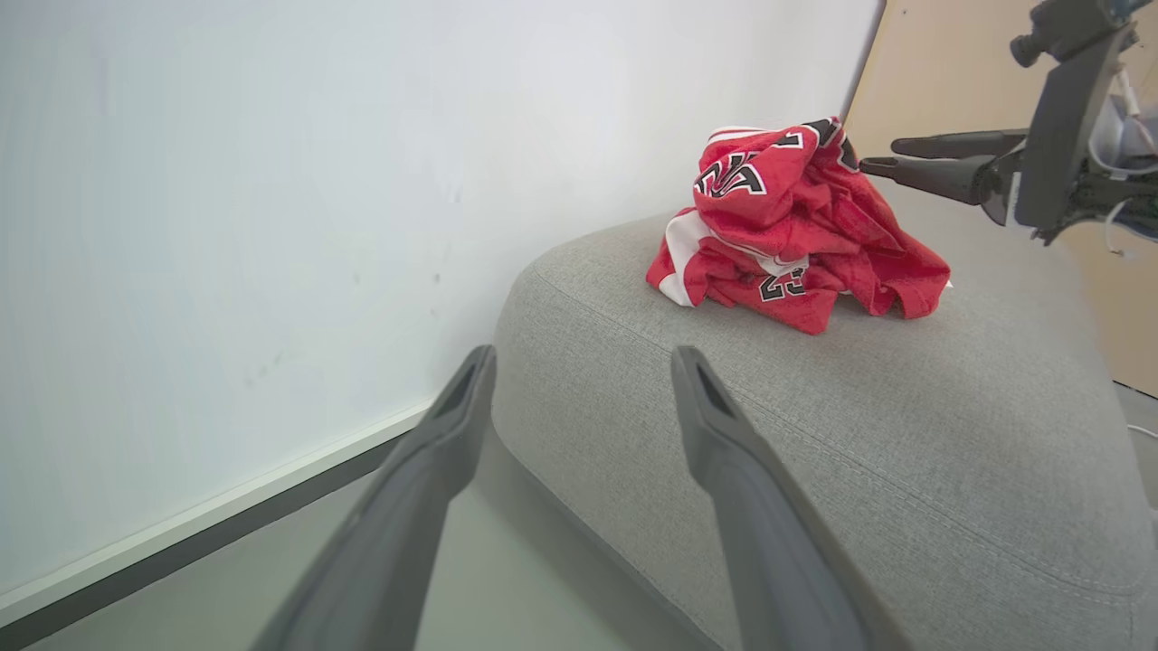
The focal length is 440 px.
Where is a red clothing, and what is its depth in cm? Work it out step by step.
Pixel: (787, 235)
Edges: (786, 324), (834, 116)
Span in the image = sqrt((834 - 786)**2 + (324 - 116)**2) = 213 px
True span ~ 15.2 cm
Depth = focal length * true span / span in the image = 440 * 15.2 / 213 = 31.4 cm
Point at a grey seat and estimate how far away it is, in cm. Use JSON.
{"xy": [905, 435], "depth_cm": 28.4}
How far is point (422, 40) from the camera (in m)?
0.402
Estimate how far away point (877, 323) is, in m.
0.362
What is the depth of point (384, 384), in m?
0.543
